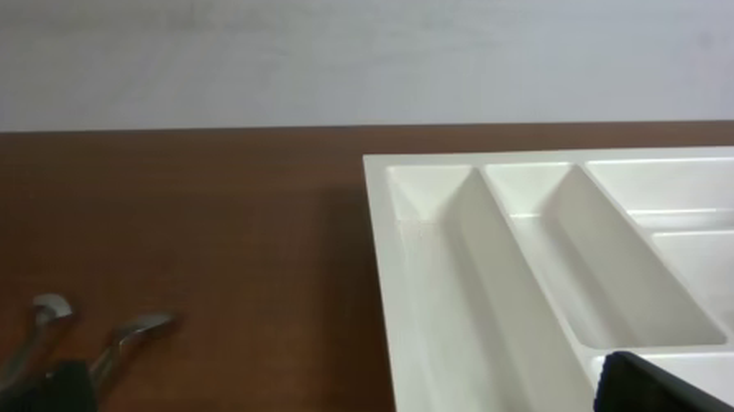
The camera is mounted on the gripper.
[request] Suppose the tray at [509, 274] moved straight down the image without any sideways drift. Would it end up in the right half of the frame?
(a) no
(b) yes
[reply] b
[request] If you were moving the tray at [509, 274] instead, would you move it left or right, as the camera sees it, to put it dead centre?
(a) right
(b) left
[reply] b
